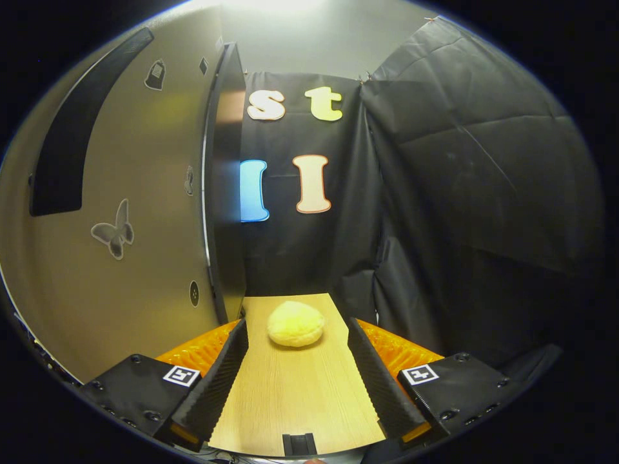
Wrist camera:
Euclidean distance the spot at (380,154) to the yellow puff at pixel (296,324): 880 millimetres
lens-to-yellow puff at pixel (296,324) distance: 490 millimetres
Distance (the spot at (224,146), the spot at (214,334)): 407 millimetres
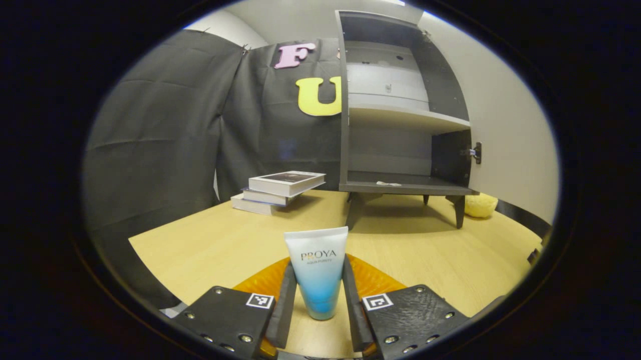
Euclidean distance the spot at (412,253) to the pale wooden tabletop at pixel (210,244): 489 millimetres
lens-to-white-and-blue tube at pixel (317,273) distance: 108 millimetres
Distance (the spot at (302,84), the white-and-blue tube at pixel (317,273)): 1110 millimetres
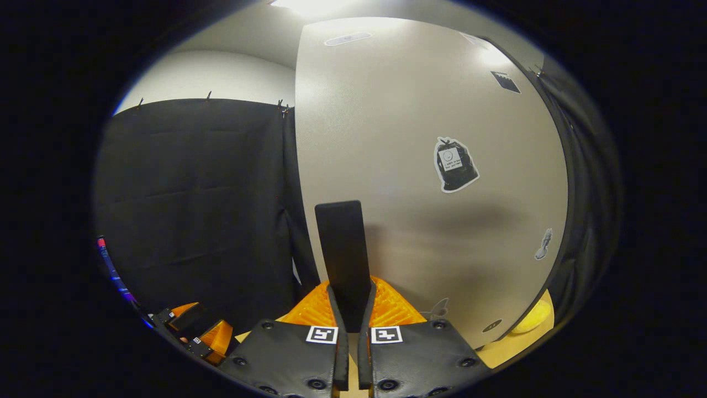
Euclidean distance the door at pixel (420,110) to the spot at (364,278): 173 millimetres
lens-to-door at pixel (420,110) distance: 131 millimetres
Distance (the spot at (414,129), the handle at pixel (341,249)): 132 millimetres
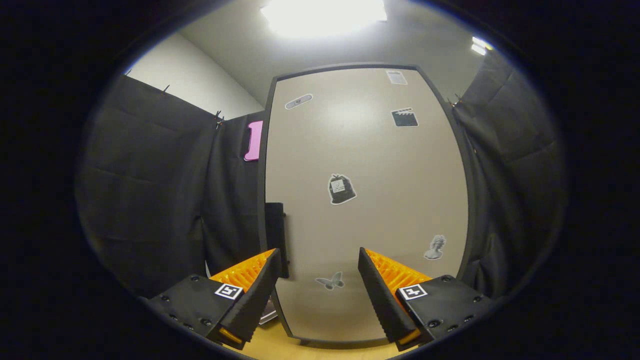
Euclidean distance the spot at (344,255) to the shut cabinet door at pixel (367,200): 105 millimetres
lens-to-shut cabinet door at pixel (367,200) distance: 230 millimetres
Distance (the spot at (442,118), the spot at (305,224)): 340 millimetres
